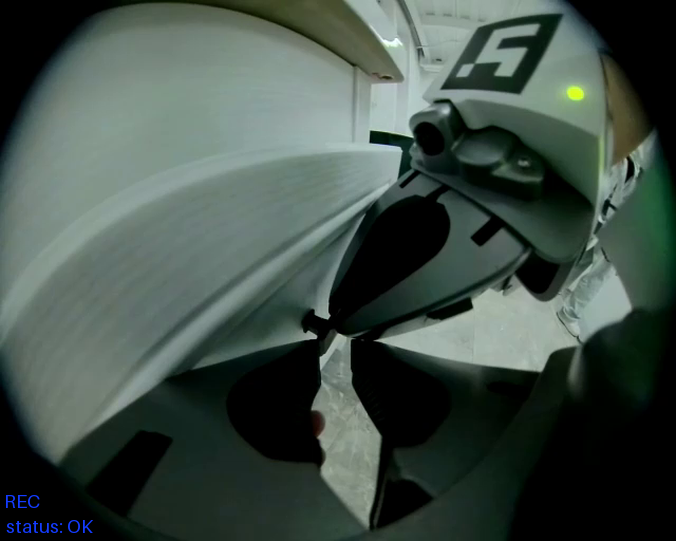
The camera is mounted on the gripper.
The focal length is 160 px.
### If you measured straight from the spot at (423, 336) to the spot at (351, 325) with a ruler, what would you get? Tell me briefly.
About 649 millimetres, straight-line.

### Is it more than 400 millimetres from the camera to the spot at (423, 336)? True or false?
true

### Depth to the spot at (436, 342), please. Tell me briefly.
Somewhere near 561 millimetres.

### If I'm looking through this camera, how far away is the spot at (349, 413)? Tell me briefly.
Somewhere near 403 millimetres.

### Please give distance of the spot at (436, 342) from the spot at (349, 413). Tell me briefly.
Around 438 millimetres.

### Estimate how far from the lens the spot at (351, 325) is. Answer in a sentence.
It's about 110 millimetres away.

